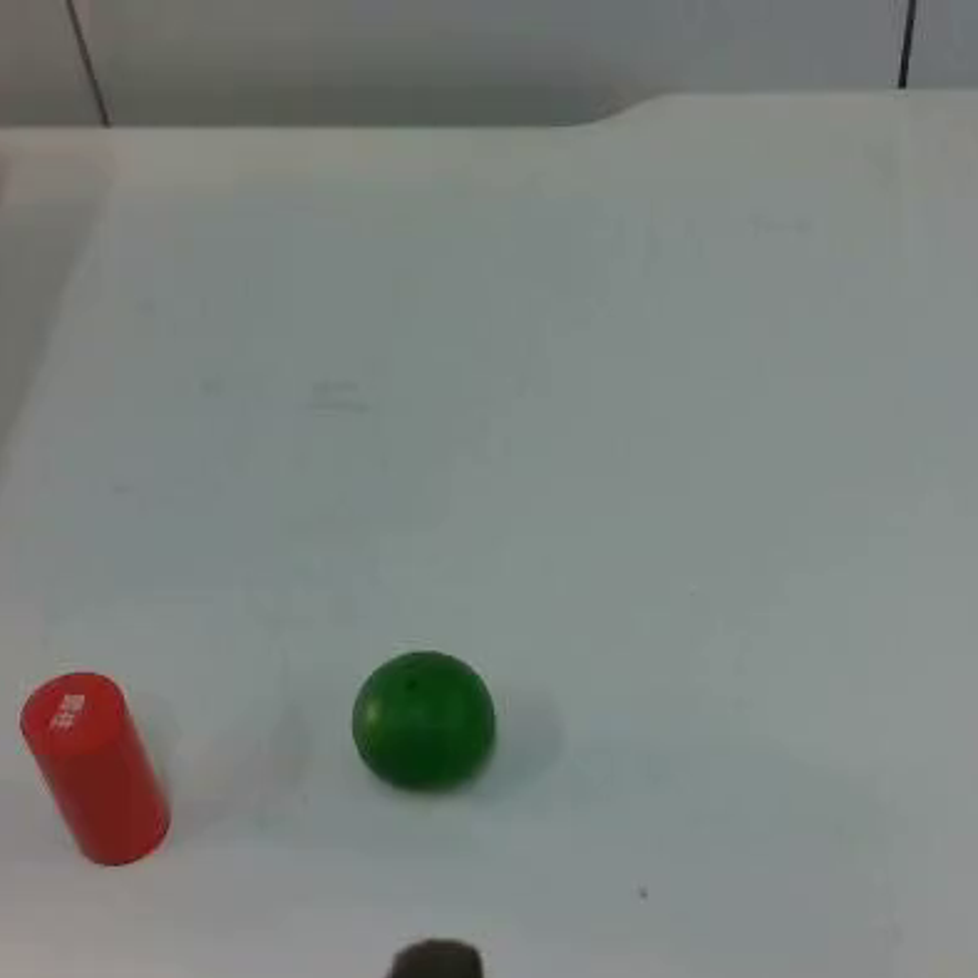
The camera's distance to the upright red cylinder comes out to 16.7 in.
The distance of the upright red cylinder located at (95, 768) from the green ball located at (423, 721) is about 3.6 in.
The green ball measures 1.7 in across.
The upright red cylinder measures 1.1 in across.
